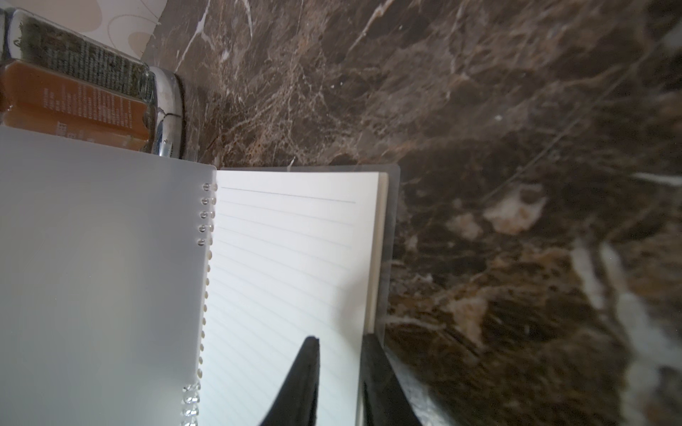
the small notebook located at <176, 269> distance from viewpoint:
6 in
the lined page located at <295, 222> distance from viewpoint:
5 in
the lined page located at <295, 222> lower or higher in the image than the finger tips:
higher
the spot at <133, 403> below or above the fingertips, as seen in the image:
below
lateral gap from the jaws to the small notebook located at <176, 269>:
left by 4 in
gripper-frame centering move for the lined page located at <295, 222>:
left by 1 in, then up by 1 in
